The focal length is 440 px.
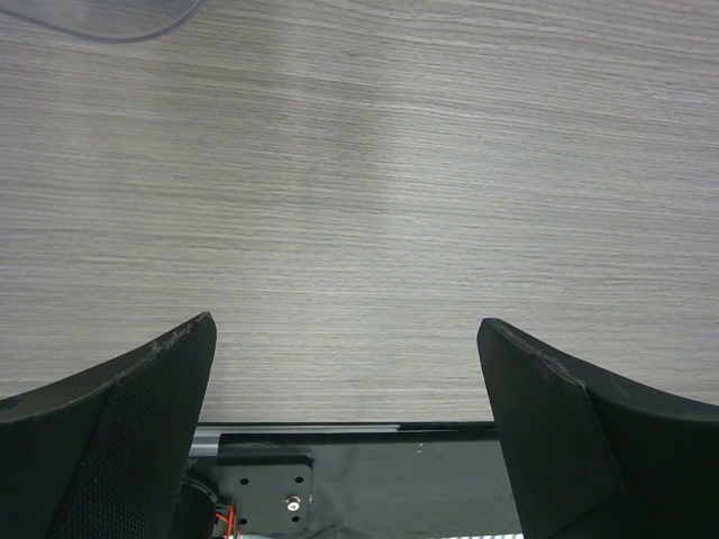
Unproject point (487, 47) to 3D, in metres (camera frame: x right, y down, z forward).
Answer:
(0.072, -0.128, 0.249)

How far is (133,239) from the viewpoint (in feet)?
0.842

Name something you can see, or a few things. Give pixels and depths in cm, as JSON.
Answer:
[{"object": "black base rail", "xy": [338, 482], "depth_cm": 34.5}]

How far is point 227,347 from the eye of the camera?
291 mm

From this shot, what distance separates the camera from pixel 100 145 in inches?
9.30

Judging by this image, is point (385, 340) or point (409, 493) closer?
point (385, 340)

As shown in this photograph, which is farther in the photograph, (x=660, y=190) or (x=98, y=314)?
(x=660, y=190)

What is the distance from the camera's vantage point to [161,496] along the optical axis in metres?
0.106

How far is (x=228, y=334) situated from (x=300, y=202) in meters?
0.099

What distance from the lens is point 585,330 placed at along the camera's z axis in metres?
0.331

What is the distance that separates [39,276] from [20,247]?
0.019m

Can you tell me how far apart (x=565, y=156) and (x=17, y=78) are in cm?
31.0

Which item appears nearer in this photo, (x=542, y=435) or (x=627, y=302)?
(x=542, y=435)

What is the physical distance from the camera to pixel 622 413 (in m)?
0.072

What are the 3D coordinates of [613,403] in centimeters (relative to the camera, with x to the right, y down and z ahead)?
(4.3, 2.3, 7.5)

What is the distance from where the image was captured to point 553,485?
0.315 feet

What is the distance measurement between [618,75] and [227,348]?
300 millimetres

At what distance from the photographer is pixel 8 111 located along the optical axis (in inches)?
8.82
